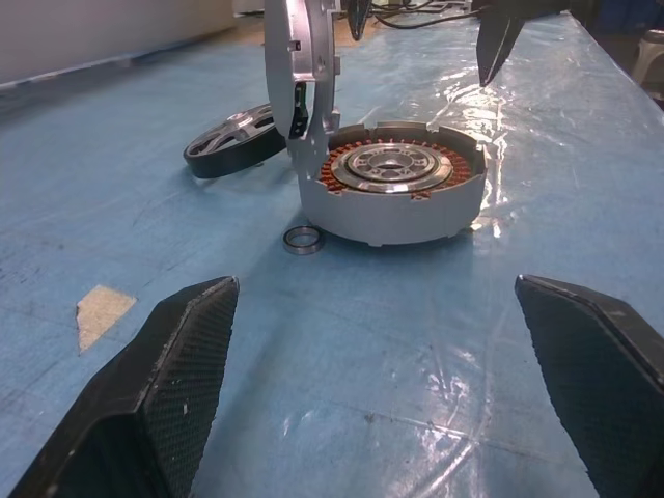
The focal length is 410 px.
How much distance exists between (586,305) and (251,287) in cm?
12.5

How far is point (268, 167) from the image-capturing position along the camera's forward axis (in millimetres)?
272

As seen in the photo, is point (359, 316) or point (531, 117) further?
point (531, 117)

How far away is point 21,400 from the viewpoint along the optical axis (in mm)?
132

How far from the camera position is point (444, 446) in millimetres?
115

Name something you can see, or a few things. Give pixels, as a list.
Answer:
- tiny thin ring (301, 241)

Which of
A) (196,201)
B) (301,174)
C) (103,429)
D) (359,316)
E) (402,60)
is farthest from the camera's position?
(402,60)

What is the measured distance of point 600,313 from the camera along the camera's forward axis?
0.243 ft

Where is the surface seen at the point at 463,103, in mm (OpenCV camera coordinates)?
(120, -135, 374)

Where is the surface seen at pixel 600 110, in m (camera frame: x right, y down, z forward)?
(0.224, -0.117, 0.339)

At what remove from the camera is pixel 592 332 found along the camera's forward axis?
0.074 m

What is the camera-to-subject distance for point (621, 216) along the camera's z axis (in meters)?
0.208

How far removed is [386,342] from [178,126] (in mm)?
296

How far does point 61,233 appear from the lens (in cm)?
21.4

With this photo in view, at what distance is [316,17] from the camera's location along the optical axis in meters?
0.137

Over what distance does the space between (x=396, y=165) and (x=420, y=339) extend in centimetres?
8.9

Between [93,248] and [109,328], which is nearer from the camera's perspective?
[109,328]

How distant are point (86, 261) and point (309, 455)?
145mm
